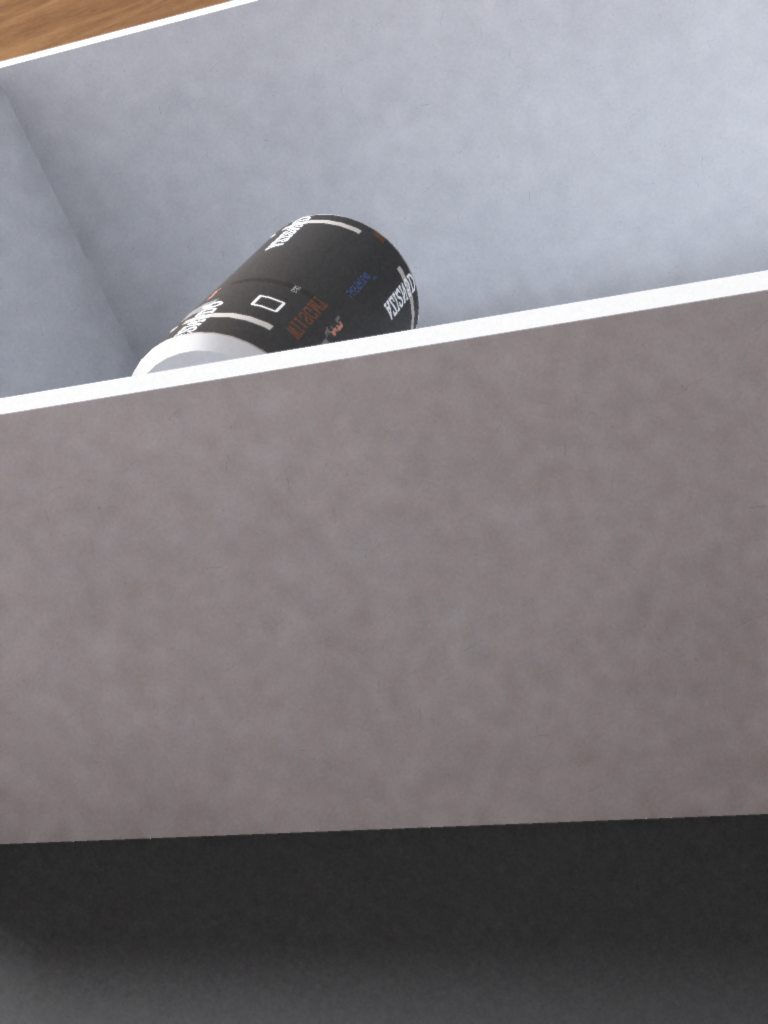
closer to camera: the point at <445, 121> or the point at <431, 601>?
point at <431, 601>
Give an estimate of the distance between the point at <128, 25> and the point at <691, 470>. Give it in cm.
274.5
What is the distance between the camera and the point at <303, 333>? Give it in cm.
48.7
